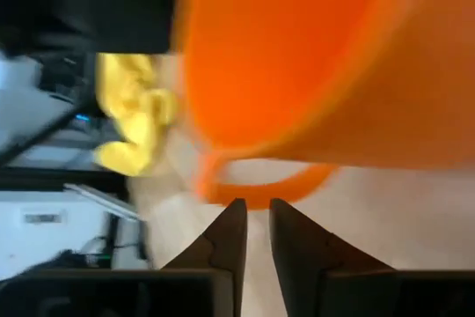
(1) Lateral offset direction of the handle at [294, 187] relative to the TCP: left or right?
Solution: Going by the photo, right.
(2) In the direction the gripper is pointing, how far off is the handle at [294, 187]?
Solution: I'd say 2.5 centimeters.
